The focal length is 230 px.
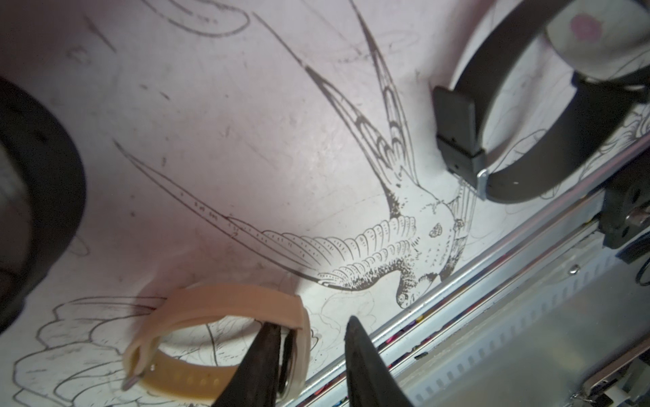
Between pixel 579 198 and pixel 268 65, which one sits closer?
pixel 268 65

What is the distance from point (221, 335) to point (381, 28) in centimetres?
13.8

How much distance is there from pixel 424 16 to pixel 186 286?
0.131 m

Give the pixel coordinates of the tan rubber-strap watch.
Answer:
[224,306]

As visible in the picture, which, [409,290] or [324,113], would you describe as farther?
[409,290]

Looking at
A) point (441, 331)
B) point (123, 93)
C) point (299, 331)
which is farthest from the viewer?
point (441, 331)

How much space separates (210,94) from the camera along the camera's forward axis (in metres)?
0.070

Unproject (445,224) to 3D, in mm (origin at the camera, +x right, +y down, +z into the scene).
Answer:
(72, 13, 126)

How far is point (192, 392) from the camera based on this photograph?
103 millimetres

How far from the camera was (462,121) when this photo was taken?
3.14 inches

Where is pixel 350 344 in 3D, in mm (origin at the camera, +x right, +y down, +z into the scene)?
(13, 50, 84)

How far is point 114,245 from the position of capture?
3.11 inches

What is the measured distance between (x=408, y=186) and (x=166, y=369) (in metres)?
0.136

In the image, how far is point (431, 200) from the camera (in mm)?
115

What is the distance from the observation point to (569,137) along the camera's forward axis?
0.093 metres

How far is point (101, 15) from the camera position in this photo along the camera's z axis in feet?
0.185

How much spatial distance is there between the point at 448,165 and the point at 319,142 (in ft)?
0.205

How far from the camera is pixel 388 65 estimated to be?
8.2cm
